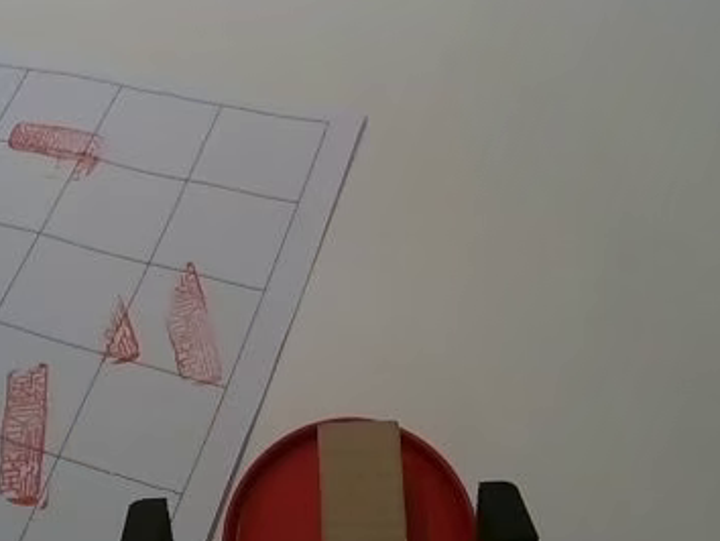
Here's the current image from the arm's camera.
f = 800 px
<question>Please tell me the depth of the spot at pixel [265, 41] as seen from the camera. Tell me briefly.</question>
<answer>Measured from the camera, the spot at pixel [265, 41] is 11.4 in away.</answer>
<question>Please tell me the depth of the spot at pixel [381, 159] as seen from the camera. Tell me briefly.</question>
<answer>Measured from the camera, the spot at pixel [381, 159] is 10.4 in away.</answer>
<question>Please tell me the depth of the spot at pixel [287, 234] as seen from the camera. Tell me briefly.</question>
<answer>Measured from the camera, the spot at pixel [287, 234] is 9.9 in away.</answer>
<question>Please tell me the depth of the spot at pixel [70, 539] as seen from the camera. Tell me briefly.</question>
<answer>Measured from the camera, the spot at pixel [70, 539] is 8.2 in away.</answer>
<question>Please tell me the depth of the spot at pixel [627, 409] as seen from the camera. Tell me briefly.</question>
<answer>Measured from the camera, the spot at pixel [627, 409] is 8.8 in away.</answer>
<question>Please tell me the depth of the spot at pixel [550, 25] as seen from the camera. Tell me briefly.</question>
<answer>Measured from the camera, the spot at pixel [550, 25] is 11.1 in away.</answer>
